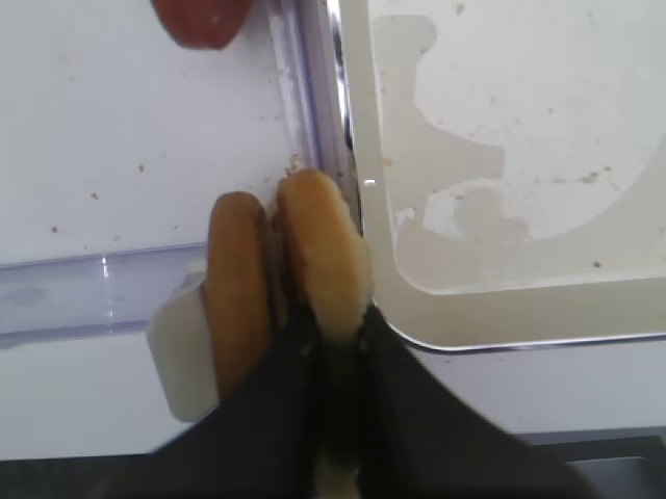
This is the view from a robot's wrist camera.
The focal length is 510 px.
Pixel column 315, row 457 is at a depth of 4.0 inches.
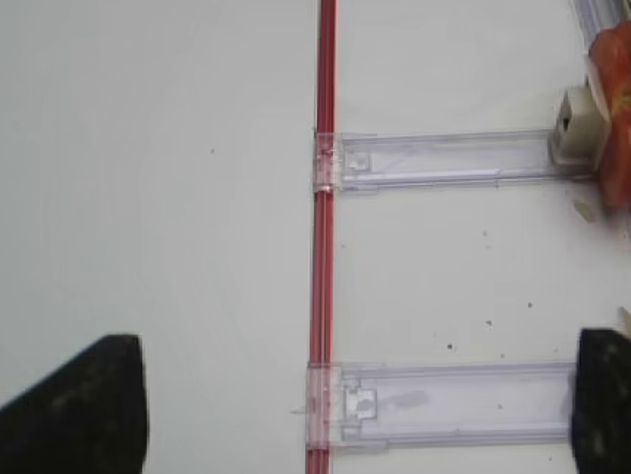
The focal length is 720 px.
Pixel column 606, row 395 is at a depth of 4.2 inches.
